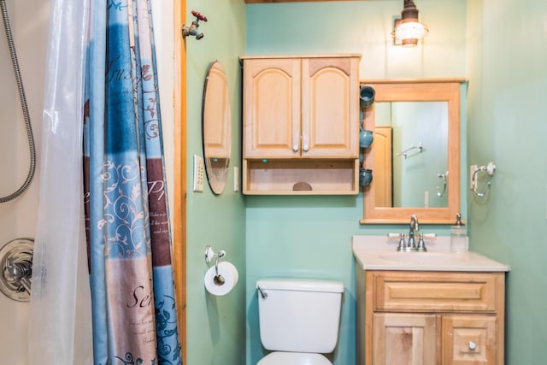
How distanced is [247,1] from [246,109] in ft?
2.38

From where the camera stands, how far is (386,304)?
181 centimetres

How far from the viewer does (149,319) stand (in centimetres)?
92

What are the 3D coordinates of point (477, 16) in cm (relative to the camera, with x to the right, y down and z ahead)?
(113, -92, 214)

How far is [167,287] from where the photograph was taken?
0.99 meters

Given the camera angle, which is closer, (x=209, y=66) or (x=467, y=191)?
(x=209, y=66)

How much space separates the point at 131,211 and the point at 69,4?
18.5 inches

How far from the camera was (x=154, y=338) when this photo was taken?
36.5 inches

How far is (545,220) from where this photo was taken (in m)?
1.44

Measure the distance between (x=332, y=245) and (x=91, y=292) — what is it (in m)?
1.70

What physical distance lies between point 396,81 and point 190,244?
1659mm

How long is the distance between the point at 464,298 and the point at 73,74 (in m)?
1.80

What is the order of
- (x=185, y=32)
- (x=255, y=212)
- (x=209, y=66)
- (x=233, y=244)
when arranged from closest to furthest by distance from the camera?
(x=185, y=32) → (x=209, y=66) → (x=233, y=244) → (x=255, y=212)

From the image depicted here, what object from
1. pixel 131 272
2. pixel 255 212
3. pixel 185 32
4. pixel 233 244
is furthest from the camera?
pixel 255 212

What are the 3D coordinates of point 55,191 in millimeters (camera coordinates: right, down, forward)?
(-463, 18, 816)

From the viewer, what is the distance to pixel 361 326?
200 cm

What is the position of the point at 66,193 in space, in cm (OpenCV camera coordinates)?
(-45, 2, 83)

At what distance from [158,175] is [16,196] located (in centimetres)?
35

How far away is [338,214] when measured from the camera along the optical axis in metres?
2.38

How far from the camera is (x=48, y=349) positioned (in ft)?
2.64

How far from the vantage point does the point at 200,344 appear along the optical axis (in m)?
1.42

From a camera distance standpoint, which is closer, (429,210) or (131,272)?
(131,272)

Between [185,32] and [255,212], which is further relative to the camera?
[255,212]
